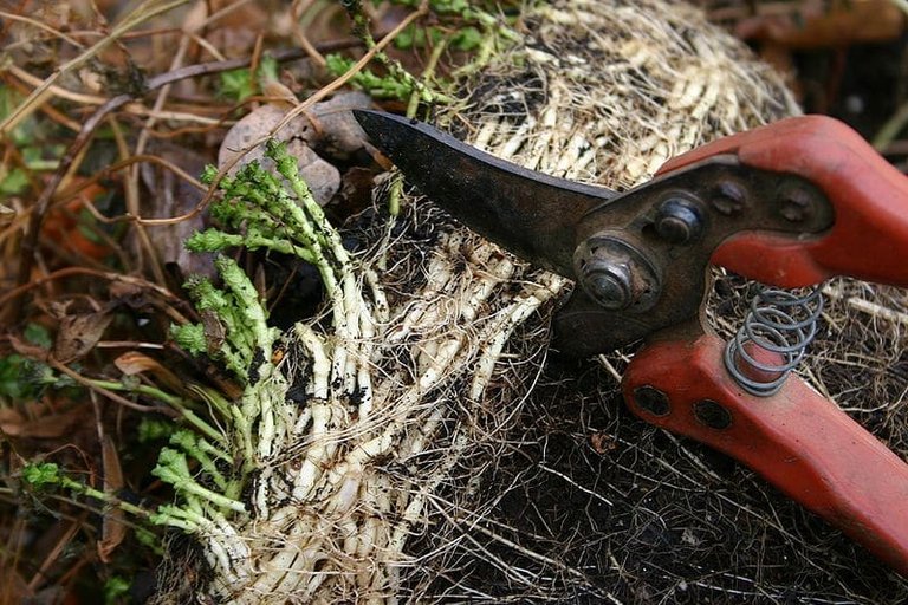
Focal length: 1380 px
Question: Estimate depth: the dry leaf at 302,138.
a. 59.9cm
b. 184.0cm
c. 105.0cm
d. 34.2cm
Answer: d

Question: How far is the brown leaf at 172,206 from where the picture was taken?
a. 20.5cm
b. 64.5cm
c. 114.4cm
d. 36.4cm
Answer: d

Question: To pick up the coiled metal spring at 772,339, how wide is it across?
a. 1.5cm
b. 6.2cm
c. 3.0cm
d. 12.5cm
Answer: a

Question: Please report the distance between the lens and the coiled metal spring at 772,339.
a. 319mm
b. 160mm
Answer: a

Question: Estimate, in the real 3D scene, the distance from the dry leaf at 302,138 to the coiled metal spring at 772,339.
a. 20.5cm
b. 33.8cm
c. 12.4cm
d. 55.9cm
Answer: c

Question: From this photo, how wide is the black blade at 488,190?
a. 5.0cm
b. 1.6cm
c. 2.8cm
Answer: b

